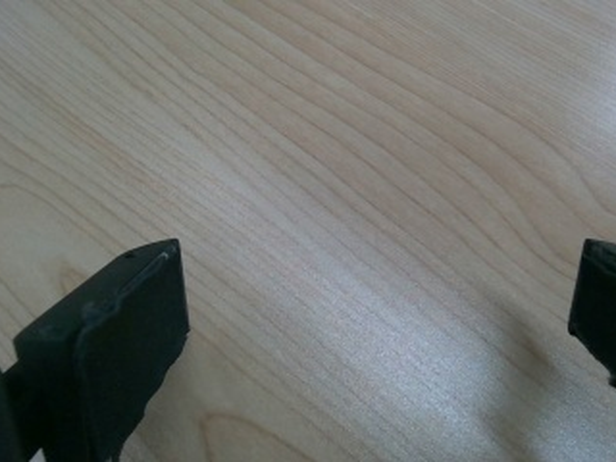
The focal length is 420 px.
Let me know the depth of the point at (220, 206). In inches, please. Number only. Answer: 5.1
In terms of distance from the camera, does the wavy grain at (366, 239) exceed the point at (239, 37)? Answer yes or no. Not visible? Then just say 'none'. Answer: no
